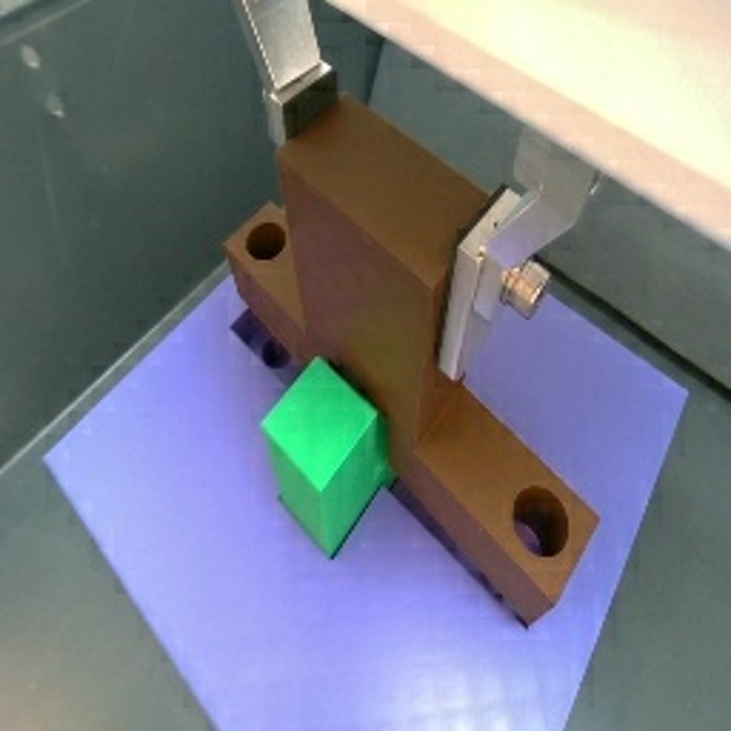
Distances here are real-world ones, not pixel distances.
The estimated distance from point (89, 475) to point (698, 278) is thirty-seven centimetres.
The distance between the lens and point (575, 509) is sixteen centimetres.
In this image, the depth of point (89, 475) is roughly twenty-one centimetres.
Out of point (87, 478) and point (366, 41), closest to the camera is point (87, 478).
